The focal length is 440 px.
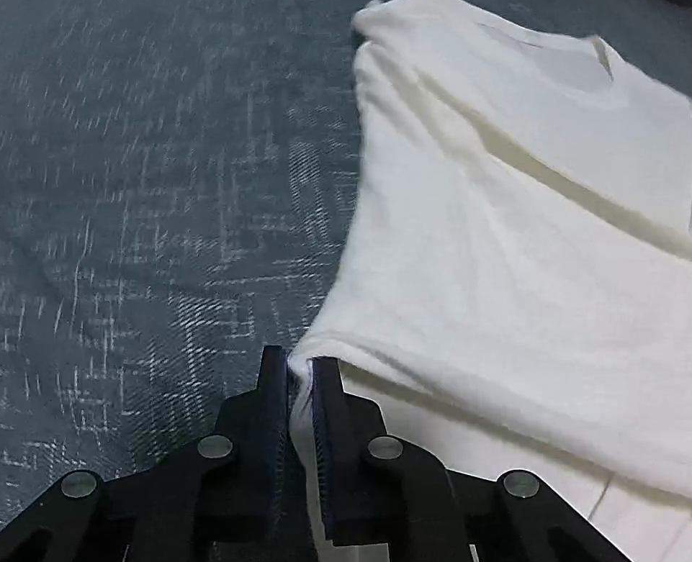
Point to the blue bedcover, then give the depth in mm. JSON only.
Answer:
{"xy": [7, 183], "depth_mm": 136}

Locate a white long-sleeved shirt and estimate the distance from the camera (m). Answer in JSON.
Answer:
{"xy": [547, 198], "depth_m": 0.184}

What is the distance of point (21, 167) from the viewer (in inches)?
5.59

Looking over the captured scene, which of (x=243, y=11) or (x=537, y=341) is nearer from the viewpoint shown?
(x=537, y=341)

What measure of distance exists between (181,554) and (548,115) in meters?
0.255

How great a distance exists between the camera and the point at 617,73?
31.2 centimetres

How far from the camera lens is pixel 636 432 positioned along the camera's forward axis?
133 millimetres

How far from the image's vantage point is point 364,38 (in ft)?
0.775

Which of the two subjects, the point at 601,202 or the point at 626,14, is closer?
the point at 601,202

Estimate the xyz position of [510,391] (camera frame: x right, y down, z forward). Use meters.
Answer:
(0.053, 0.035, 0.132)

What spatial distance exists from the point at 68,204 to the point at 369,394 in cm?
12.5

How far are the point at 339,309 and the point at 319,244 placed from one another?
3.0cm

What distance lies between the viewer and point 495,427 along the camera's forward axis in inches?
5.10

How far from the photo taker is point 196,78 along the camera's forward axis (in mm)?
188

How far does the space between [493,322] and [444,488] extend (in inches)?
3.39

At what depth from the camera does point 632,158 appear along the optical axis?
0.229m

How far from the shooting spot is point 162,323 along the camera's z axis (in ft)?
0.417

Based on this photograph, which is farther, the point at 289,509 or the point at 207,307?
the point at 207,307

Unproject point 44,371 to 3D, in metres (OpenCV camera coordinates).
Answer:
(-0.088, 0.029, 0.109)
